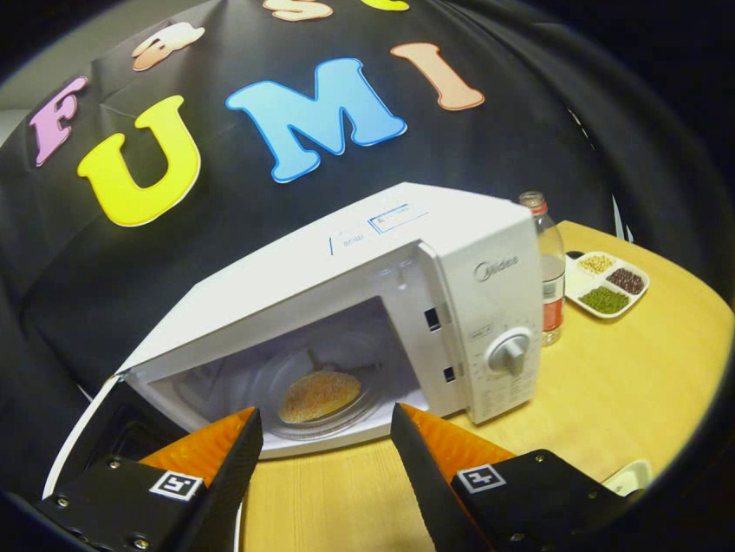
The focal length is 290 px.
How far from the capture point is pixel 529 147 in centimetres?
61.5

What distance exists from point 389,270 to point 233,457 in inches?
5.87

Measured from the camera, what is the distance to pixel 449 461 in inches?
3.21

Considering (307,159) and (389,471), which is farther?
(307,159)

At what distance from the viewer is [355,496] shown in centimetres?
19.9

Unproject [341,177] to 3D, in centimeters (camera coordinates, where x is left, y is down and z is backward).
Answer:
(4.9, -23.6, -54.7)

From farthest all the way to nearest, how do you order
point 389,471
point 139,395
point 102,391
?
point 389,471 → point 139,395 → point 102,391

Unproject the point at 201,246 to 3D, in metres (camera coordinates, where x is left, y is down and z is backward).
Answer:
(0.342, -0.078, -0.498)

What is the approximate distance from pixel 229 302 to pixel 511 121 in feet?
2.774

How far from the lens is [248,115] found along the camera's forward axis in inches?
18.06

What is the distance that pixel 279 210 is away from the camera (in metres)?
0.530

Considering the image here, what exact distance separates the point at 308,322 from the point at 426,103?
661 mm

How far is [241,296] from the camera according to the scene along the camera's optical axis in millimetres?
219

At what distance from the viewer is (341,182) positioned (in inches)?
21.62

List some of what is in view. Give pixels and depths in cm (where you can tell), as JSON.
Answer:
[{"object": "bottle", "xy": [549, 264], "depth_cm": 27.2}, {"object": "wooden table", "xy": [614, 394]}, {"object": "white microwave", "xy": [458, 264], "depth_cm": 16.4}]

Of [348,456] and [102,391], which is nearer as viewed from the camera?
[102,391]

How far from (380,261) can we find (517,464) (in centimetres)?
14.7

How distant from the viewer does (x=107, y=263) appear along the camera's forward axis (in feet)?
1.404
